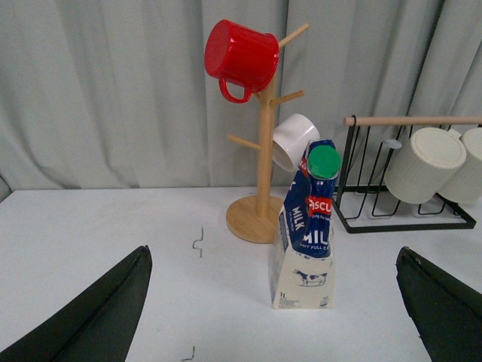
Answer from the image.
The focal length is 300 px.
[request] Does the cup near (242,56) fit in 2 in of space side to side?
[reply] no
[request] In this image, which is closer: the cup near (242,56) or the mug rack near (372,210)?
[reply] Should be the cup.
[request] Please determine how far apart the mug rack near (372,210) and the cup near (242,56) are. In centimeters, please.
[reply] approx 35.0 cm
